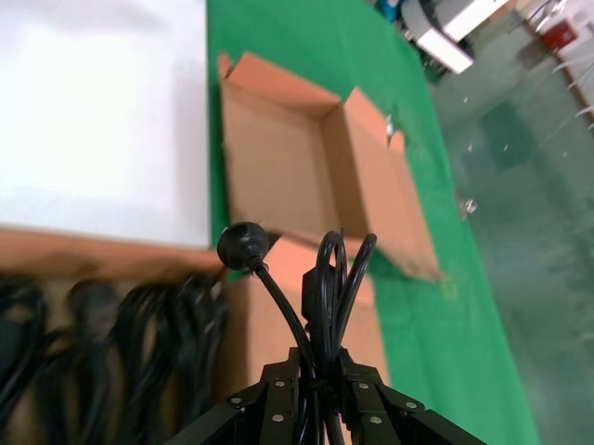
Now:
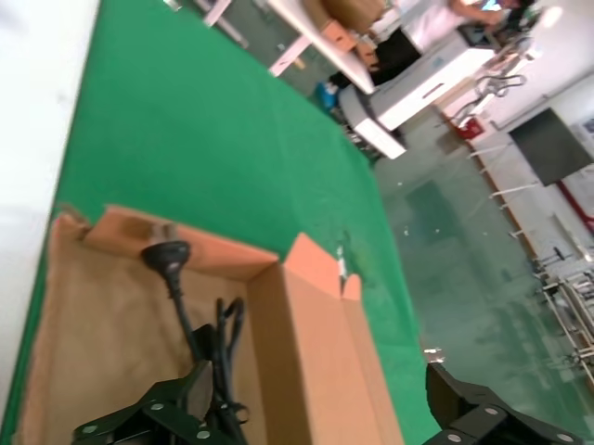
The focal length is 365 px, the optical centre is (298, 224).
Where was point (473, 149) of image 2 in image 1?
[562, 60]
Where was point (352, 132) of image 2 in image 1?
[415, 45]
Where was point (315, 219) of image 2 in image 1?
[369, 93]
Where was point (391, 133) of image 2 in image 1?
[457, 44]
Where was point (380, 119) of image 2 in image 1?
[445, 29]
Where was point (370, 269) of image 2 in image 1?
[414, 135]
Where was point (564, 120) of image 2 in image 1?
out of view
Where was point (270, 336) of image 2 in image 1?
[336, 148]
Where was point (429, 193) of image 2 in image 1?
[504, 114]
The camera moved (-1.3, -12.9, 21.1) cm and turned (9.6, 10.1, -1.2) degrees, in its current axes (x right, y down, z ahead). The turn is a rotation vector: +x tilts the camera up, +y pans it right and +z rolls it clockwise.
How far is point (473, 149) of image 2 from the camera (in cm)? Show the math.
Match in image 1: (562, 60)
Lens distortion: small
Without the rotation = (562, 60) rotated by (-9.6, -10.1, 1.2) degrees = (466, 145)
Parallax in x = 466 − 473 = -7 px, too small to triangulate
Depth ≈ 689.6 cm
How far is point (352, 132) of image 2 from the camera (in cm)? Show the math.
Match in image 1: (415, 45)
Lens distortion: small
Without the rotation = (415, 45) rotated by (-9.6, -10.1, 1.2) degrees = (345, 123)
Parallax in y = 123 − 132 = -9 px, too small to triangulate
Depth ≈ 291.9 cm
